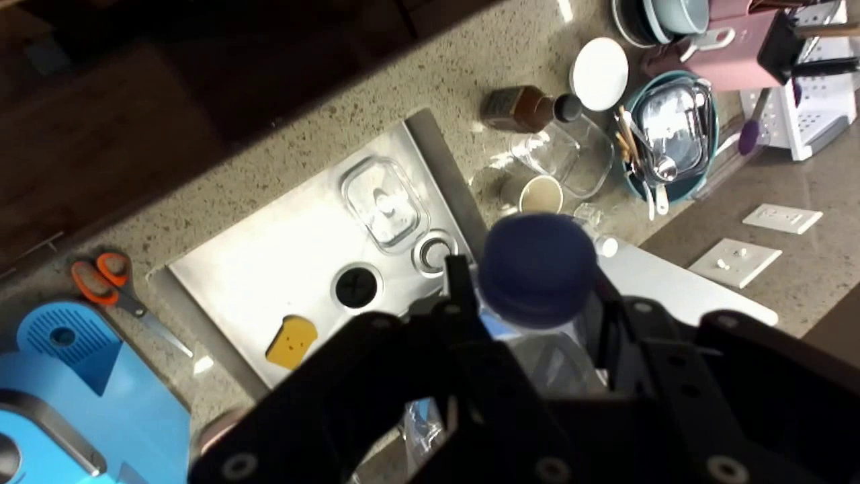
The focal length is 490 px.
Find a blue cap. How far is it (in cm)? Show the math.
Position in the image: (539, 263)
Opposite edges: (478, 271), (596, 271)
Apparent size = 596 - 478 = 118 px
Physical size ≈ 3.4 cm
Depth = focal length * physical size / apparent size = 490 * 3.4 / 118 = 14.1 cm
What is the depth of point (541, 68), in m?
0.94
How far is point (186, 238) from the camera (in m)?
0.74
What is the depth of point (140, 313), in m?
0.73
